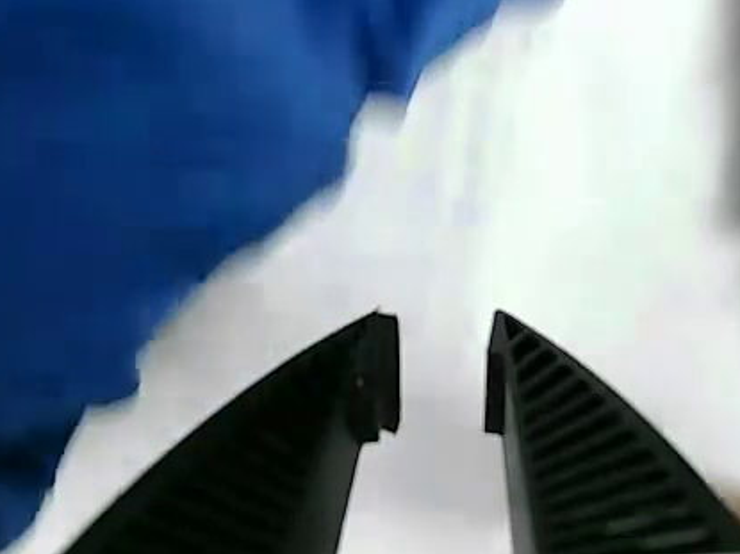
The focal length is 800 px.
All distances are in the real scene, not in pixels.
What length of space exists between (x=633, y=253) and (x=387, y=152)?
6.6cm

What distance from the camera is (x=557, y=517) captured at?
89mm

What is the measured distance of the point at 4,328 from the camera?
11.4cm

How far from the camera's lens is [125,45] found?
3.60 inches

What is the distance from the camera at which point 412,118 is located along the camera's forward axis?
0.542 feet

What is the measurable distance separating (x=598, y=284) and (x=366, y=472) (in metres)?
0.087

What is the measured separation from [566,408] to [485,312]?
3.61 inches

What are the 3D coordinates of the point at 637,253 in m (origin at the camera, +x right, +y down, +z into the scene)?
(0.064, -0.005, 0.189)

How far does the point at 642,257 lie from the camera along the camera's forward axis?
0.190 m

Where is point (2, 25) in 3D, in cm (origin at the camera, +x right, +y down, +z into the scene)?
(-3.9, -2.7, 8.8)

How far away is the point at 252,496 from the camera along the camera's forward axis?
95mm

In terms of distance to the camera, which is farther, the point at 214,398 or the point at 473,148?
the point at 214,398

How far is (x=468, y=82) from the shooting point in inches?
6.33

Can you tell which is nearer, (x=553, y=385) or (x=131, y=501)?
(x=131, y=501)

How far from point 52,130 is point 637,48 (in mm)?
113

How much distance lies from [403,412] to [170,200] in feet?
0.423

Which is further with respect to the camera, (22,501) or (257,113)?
(22,501)

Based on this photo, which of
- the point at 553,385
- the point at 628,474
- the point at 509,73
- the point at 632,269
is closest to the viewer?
the point at 628,474

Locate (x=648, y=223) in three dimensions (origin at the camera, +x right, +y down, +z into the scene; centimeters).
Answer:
(6.5, -1.2, 18.4)

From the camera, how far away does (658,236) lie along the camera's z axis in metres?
0.186

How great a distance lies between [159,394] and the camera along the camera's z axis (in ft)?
0.691

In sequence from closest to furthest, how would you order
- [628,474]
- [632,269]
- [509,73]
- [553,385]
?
[628,474] → [553,385] → [509,73] → [632,269]

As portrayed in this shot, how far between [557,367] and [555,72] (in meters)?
0.070
